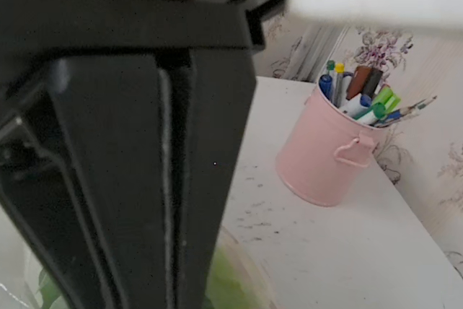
Input: Determine the physical width of the pink pen bucket. [inches]
Output: 3.3 inches
Input: depth from camera for the pink pen bucket
[inches]
Output: 21.5 inches
